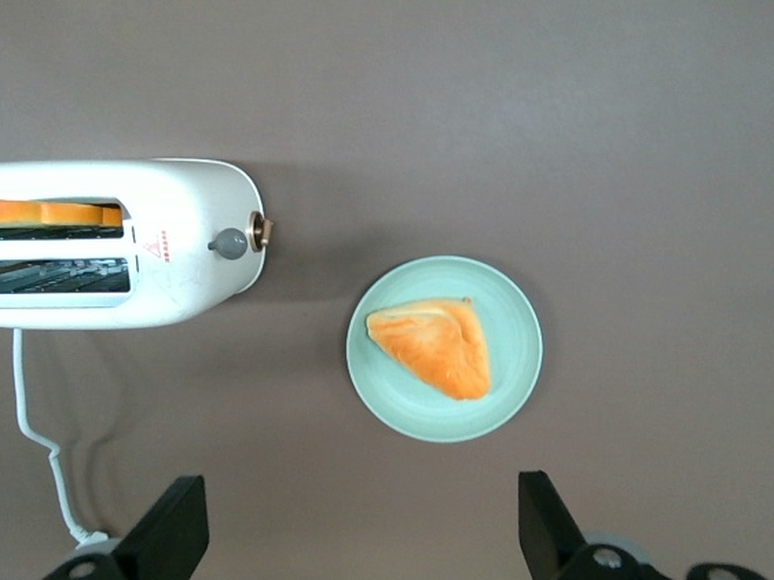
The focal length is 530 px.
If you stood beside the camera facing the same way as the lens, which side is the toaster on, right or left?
left
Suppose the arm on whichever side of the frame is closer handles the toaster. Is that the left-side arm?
yes
